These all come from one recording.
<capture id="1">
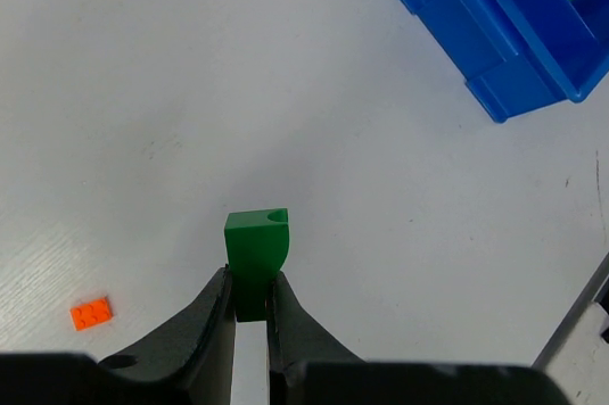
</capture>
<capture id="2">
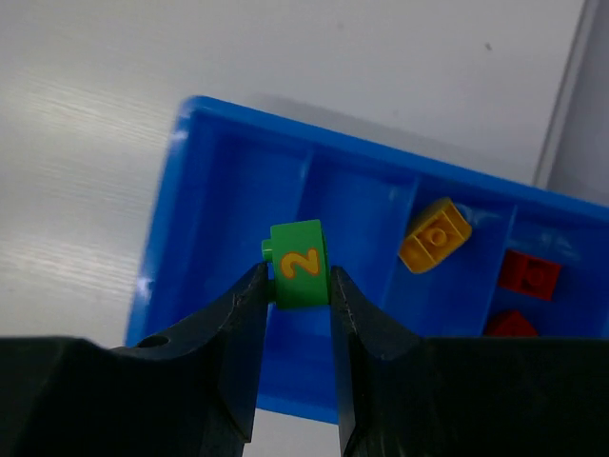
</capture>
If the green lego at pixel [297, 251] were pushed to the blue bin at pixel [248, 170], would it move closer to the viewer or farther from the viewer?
farther

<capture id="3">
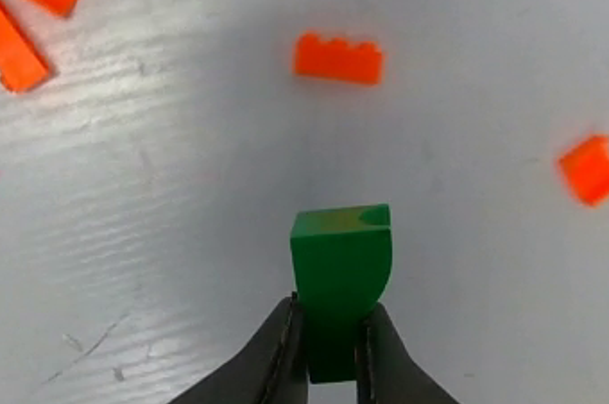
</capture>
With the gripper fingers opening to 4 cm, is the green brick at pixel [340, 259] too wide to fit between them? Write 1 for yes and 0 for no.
0

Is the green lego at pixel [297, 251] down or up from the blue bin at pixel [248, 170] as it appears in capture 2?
down

